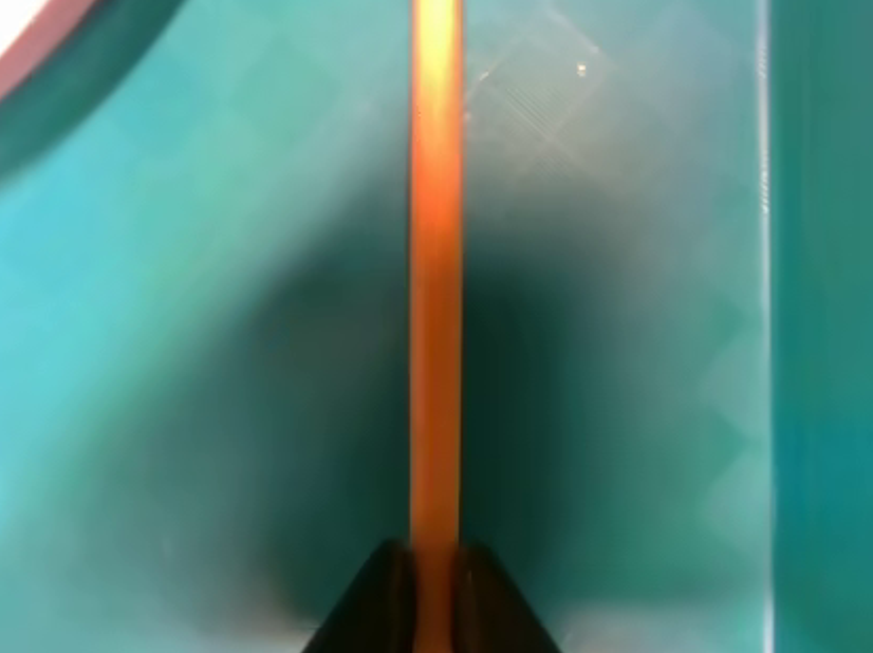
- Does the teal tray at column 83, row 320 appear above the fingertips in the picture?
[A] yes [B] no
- A
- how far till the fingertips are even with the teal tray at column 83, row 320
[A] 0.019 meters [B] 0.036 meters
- A
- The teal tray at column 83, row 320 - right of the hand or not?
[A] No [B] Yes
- A
